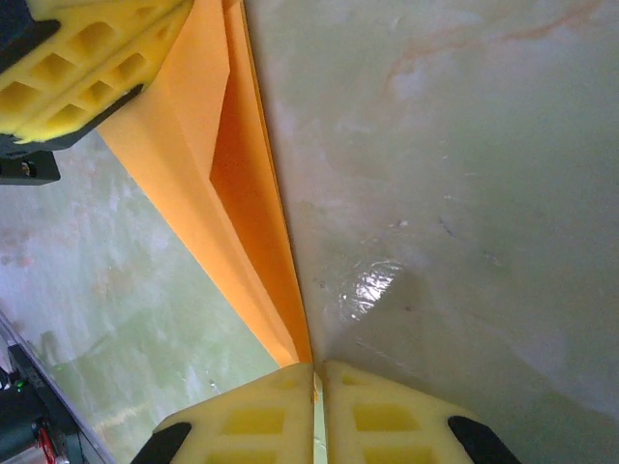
Estimate the distance between the camera and pixel (420,343).
Answer:
about 0.076m
Estimate the distance between the camera and pixel (488,236).
Answer:
about 0.063m
Estimate the distance between the camera and pixel (152,232).
Answer:
about 0.145m
Estimate the distance between the camera and pixel (279,343).
Answer:
about 0.105m
Estimate the distance between the camera and pixel (478,303).
Answer:
about 0.066m
Estimate the distance between the camera and pixel (144,19).
Answer:
about 0.090m
Would you say pixel (514,430) lies more than 0.05m from where the camera is?
Answer:
yes
